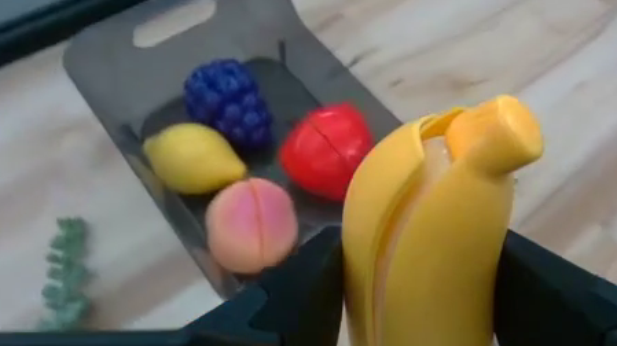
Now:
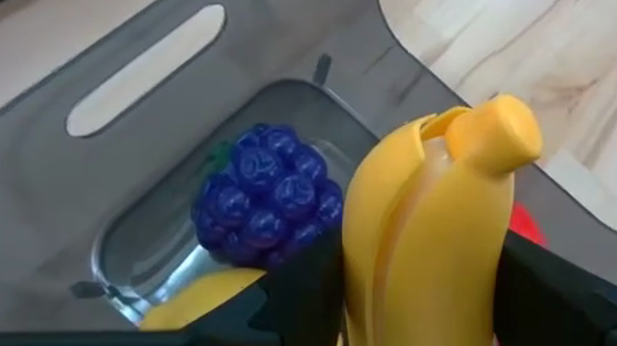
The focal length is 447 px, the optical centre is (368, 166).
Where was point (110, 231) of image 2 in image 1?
[151, 117]
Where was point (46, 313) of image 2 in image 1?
[107, 121]
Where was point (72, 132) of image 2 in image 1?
[135, 43]
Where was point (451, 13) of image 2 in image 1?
[384, 32]
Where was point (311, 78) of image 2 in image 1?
[278, 58]
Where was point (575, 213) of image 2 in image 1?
[392, 119]
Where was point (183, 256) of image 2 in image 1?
hidden
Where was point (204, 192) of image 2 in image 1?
[189, 82]
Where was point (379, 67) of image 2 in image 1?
[308, 46]
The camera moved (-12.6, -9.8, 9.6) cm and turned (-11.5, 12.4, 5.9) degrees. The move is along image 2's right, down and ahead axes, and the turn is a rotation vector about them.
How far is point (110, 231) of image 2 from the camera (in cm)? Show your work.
Same point in image 1: (151, 117)
Lens distortion: small
With the camera's turn undone = (151, 117) rotated by (11.5, -12.4, -5.9) degrees = (-8, 41)
Disparity in y = 41 − 231 = -190 px
Pixels from centre = 41 − 166 = -125 px
Depth = (focal length × move down − pixels from centre × move ahead) ÷ disparity = (447 × (-9.8) − (-125) × 9.6) ÷ (-190) = (-4380.6 − (-1200)) ÷ (-190) = -3180.6 ÷ (-190) = 16.7 cm
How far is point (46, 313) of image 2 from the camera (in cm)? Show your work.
Same point in image 1: (107, 121)
Lens distortion: small
With the camera's turn undone = (107, 121) rotated by (11.5, -12.4, -5.9) degrees = (-69, 50)
Disparity in y = 50 − 313 = -263 px
Pixels from centre = 50 − 166 = -116 px
Depth = (focal length × move down − pixels from centre × move ahead) ÷ disparity = (447 × (-9.8) − (-116) × 9.6) ÷ (-263) = (-4380.6 − (-1113.6)) ÷ (-263) = -3267 ÷ (-263) = 12.4 cm
